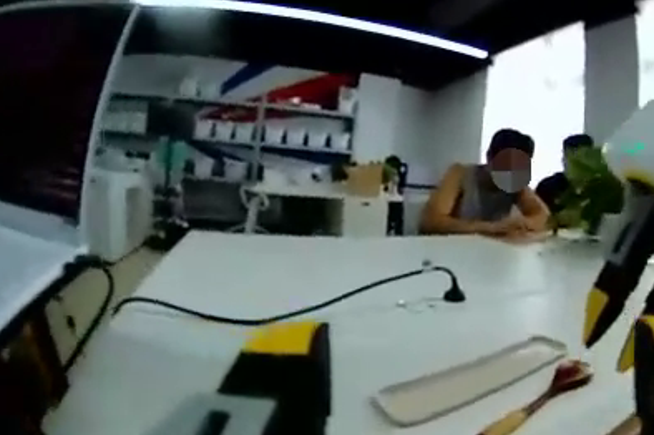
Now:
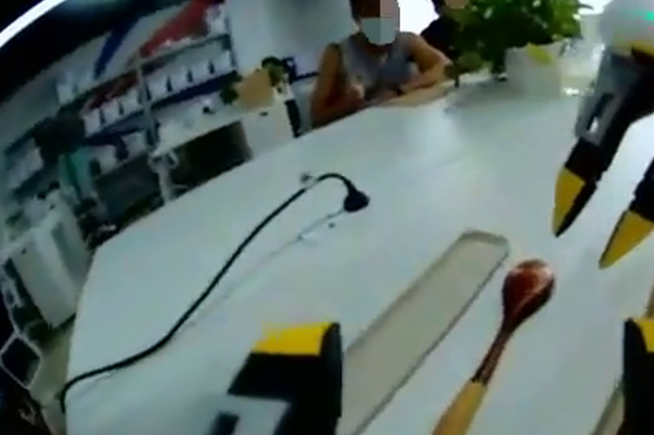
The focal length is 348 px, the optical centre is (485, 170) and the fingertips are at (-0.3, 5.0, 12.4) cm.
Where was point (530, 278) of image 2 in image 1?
[576, 369]
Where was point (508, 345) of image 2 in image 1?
[550, 401]
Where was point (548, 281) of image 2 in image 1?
[588, 374]
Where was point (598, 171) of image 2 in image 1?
[624, 292]
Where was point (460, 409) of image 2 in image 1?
[504, 423]
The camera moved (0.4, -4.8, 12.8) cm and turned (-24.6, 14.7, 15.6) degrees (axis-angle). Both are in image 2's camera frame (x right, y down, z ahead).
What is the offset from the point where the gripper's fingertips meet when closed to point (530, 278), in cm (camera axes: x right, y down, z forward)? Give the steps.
Same point in image 1: (576, 369)
Lens distortion: too large to triangulate
Estimated depth ~ 26.5 cm
Right of the camera ~ 3.6 cm
Down from the camera ~ 8.5 cm
From the fingertips = (right, down, depth) - fingertips = (3.6, 8.5, 26.5) - (-0.3, 5.0, 12.4) = (3.9, 3.5, 14.1) cm
Between the fingers? no
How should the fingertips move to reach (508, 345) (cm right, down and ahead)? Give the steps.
Same point in image 1: (550, 401)
Lens distortion: too large to triangulate
Estimated depth ~ 21.7 cm
Right of the camera ~ 1.6 cm
Down from the camera ~ 12.1 cm
From the fingertips = (right, down, depth) - fingertips = (1.6, 12.1, 21.7) - (-0.3, 5.0, 12.4) = (1.9, 7.1, 9.3) cm
Between the fingers? no
